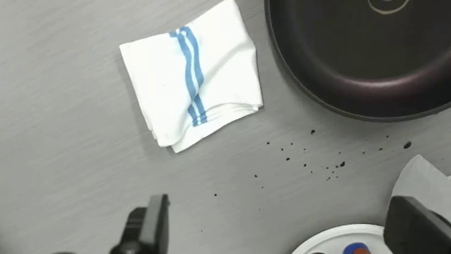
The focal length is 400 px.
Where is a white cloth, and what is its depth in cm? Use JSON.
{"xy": [189, 64], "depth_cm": 52.3}
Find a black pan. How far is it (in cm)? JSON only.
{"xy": [397, 37], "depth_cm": 49.5}
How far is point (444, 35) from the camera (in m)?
0.489
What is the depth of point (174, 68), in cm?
52.6
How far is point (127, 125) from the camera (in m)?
0.566
